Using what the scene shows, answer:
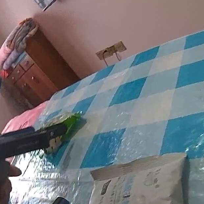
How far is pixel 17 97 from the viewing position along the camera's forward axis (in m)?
2.846

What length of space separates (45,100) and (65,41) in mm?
841

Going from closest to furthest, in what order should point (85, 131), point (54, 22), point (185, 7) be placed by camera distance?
point (85, 131) < point (185, 7) < point (54, 22)

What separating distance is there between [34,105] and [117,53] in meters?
1.620

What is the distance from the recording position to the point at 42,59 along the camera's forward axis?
6.948 feet

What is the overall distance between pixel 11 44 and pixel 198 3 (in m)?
1.689

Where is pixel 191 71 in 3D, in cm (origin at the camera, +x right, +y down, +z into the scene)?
(11.8, -4.4, 25.5)

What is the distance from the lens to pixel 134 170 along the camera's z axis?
17.3 cm

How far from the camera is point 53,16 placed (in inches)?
74.36

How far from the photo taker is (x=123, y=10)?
147.0 cm

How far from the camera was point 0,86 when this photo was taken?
24.0 cm

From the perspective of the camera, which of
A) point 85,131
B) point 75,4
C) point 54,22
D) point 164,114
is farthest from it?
point 54,22

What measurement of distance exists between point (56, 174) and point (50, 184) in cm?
1.7

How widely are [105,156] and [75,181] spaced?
50 mm

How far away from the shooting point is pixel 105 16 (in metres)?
1.589

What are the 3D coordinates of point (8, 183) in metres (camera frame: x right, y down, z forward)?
(-0.139, 0.103, 0.249)

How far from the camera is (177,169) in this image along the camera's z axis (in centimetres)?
13.9

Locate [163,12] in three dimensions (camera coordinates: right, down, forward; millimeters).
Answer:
(390, -651, 1311)

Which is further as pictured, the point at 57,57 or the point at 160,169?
the point at 57,57

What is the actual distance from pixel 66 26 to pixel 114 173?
1940 millimetres

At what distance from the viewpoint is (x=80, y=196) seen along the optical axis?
208 mm

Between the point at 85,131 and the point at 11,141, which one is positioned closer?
the point at 11,141

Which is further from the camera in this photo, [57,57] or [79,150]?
[57,57]
